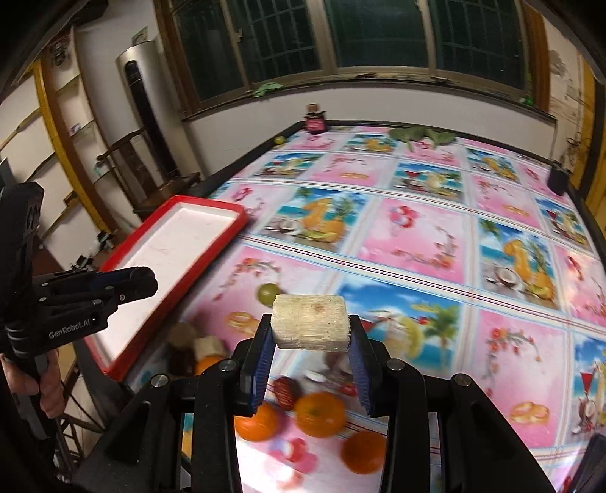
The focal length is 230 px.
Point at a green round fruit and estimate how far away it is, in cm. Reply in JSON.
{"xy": [268, 292], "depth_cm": 22.4}
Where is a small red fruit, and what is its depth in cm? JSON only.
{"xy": [285, 391], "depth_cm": 15.5}
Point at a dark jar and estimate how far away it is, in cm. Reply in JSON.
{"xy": [315, 121], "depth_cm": 57.7}
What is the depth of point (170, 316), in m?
0.24
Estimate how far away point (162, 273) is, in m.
0.29
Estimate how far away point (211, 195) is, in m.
0.45
